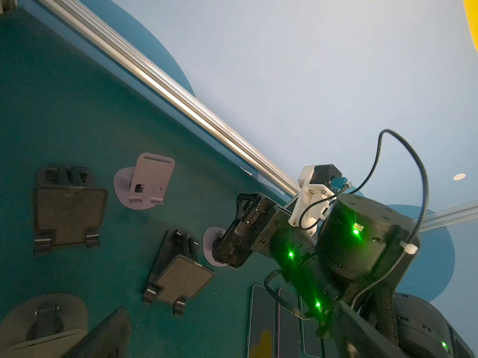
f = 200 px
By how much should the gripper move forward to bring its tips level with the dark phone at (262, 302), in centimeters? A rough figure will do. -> 25 centimeters.
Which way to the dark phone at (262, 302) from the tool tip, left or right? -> Right.
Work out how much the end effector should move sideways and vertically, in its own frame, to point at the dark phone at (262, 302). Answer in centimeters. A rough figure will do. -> Right 8 centimeters and down 32 centimeters.
